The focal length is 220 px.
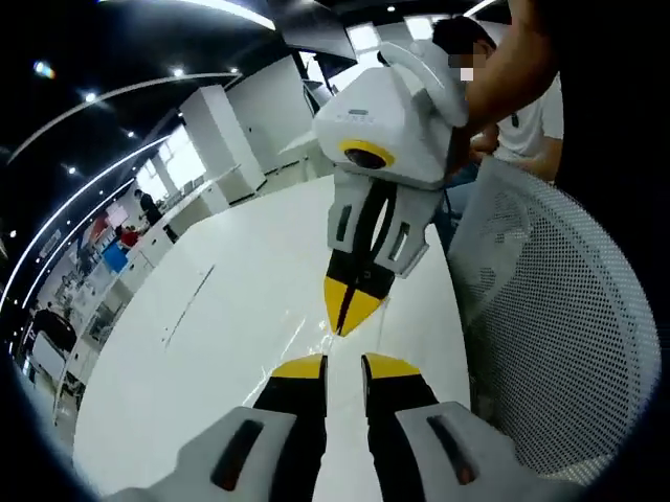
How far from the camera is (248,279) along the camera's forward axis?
1.495 feet

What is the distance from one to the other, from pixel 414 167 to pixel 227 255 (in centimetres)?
60.9

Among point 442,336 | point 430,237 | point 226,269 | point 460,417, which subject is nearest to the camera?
point 460,417

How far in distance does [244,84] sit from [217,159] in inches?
66.16

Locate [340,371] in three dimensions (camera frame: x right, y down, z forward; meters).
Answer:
(0.000, 0.144, 0.241)

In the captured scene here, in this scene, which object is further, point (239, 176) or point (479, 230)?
point (239, 176)

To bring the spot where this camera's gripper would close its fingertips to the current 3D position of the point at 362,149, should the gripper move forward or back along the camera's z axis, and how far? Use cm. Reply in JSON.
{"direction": "back", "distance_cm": 2.8}

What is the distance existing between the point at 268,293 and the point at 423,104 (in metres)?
0.389

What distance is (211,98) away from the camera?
8.888 ft

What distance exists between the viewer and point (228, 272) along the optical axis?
510mm

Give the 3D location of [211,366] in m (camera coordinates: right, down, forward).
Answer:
(-0.219, 0.194, 0.296)

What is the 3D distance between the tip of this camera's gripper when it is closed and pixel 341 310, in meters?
0.059

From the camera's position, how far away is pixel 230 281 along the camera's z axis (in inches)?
18.63

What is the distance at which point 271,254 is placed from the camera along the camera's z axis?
50.2 cm

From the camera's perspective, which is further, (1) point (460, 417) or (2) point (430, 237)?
(2) point (430, 237)

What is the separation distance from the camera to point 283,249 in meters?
0.503

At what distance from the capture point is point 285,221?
0.617 m

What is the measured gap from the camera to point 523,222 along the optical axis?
6.83 inches

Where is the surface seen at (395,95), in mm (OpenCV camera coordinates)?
(25, -71, 80)

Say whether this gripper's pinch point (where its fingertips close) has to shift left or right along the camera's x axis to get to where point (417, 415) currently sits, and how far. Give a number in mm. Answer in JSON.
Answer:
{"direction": "right", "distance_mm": 26}

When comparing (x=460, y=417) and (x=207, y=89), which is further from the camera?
(x=207, y=89)

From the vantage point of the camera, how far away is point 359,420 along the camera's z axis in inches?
7.32

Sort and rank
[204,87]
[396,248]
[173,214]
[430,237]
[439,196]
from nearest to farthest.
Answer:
[439,196] → [396,248] → [430,237] → [173,214] → [204,87]

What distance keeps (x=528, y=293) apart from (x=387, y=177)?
18.3 cm

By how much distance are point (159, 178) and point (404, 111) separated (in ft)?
20.647

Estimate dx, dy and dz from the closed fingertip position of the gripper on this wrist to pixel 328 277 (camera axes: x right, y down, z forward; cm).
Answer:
(-0.8, -3.0, 5.5)

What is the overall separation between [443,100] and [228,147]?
401.6 cm
